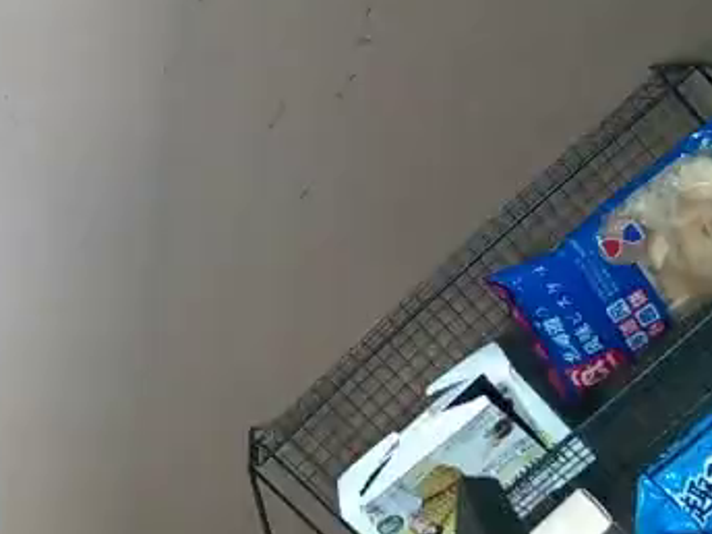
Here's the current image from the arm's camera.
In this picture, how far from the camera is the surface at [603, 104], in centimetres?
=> 58 cm.
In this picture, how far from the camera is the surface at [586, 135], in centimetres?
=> 58 cm.
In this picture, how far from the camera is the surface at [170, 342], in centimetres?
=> 59 cm.
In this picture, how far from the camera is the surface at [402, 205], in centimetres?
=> 58 cm.
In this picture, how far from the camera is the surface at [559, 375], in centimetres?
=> 58 cm.
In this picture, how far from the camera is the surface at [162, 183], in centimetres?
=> 56 cm.
